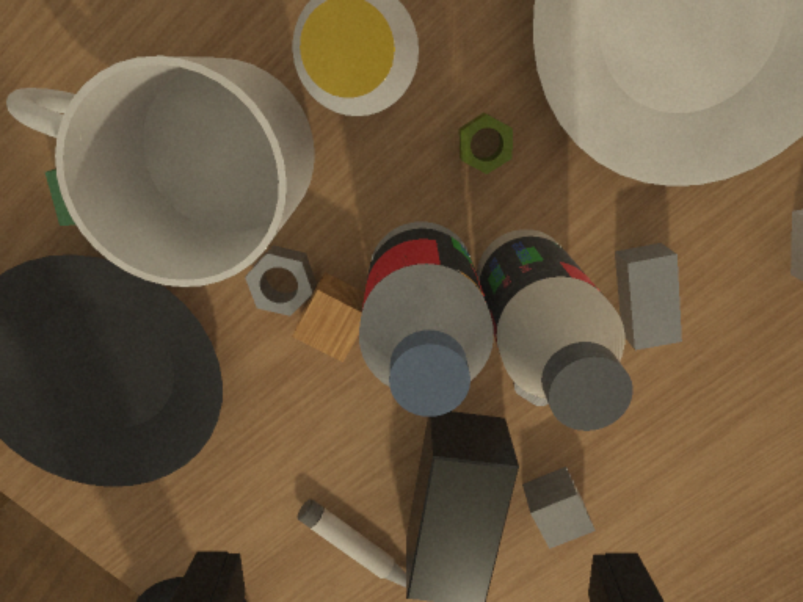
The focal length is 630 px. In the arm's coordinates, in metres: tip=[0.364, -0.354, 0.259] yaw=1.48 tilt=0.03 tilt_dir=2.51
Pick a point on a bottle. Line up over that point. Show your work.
Bottle: pixel (424, 319)
Going straight down, the gripper lands at: (407, 220)
Error right in the image ≈ 0.005 m
Error up in the image ≈ -0.014 m
Image right, in the arm's axes = (cos(yaw), sin(yaw)) = (cos(1.48), sin(1.48)) = (0.091, 0.996)
Image up, in the arm's axes = (-sin(yaw), cos(yaw)) = (-0.996, 0.091)
Move = error right * image right + error up * image up = 0.005 * (0.091, 0.996) + (-0.014) * (-0.996, 0.091) = (0.014, 0.004) m
Goal = tip + move = (0.364, -0.354) + (0.014, 0.004) = (0.378, -0.350) m
Length of the move = sqrt(0.014^2 + 0.004^2) = 0.015 m
Lined up before the move (within 0.02 m)? 0.015 < 0.02, so yes
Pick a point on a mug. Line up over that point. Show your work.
Mug: pixel (176, 162)
Going straight down, the gripper lands at: (407, 220)
Error right in the image ≈ -0.121 m
Error up in the image ≈ 0.033 m
Image right, in the arm's axes = (cos(yaw), sin(yaw)) = (cos(1.48), sin(1.48)) = (0.091, 0.996)
Image up, in the arm's axes = (-sin(yaw), cos(yaw)) = (-0.996, 0.091)
Move = error right * image right + error up * image up = -0.121 * (0.091, 0.996) + 0.033 * (-0.996, 0.091) = (-0.044, -0.118) m
Goal = tip + move = (0.364, -0.354) + (-0.044, -0.118) = (0.320, -0.472) m
Length of the move = sqrt((-0.044)^2 + (-0.118)^2) = 0.126 m
Lined up before the move (within 0.02 m)? 0.126 >= 0.02, so no
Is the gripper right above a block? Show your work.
Block: pixel (331, 317)
Going straight down, the gripper lands at: (407, 220)
Error right in the image ≈ -0.041 m
Error up in the image ≈ -0.045 m
Image right, in the arm's axes = (cos(yaw), sin(yaw)) = (cos(1.48), sin(1.48)) = (0.091, 0.996)
Image up, in the arm's axes = (-sin(yaw), cos(yaw)) = (-0.996, 0.091)
Move = error right * image right + error up * image up = -0.041 * (0.091, 0.996) + (-0.045) * (-0.996, 0.091) = (0.041, -0.045) m
Goal = tip + move = (0.364, -0.354) + (0.041, -0.045) = (0.405, -0.399) m
Length of the move = sqrt(0.041^2 + (-0.045)^2) = 0.061 m
Lined up (within 0.02 m)? 0.061 >= 0.02, so no
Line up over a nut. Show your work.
Nut: pixel (497, 155)
Going straight down, the gripper lands at: (407, 220)
Error right in the image ≈ 0.046 m
Error up in the image ≈ 0.035 m
Image right, in the arm's axes = (cos(yaw), sin(yaw)) = (cos(1.48), sin(1.48)) = (0.091, 0.996)
Image up, in the arm's axes = (-sin(yaw), cos(yaw)) = (-0.996, 0.091)
Move = error right * image right + error up * image up = 0.046 * (0.091, 0.996) + 0.035 * (-0.996, 0.091) = (-0.031, 0.049) m
Goal = tip + move = (0.364, -0.354) + (-0.031, 0.049) = (0.333, -0.305) m
Length of the move = sqrt((-0.031)^2 + 0.049^2) = 0.058 m
Lined up before the move (within 0.02 m)? 0.058 >= 0.02, so no
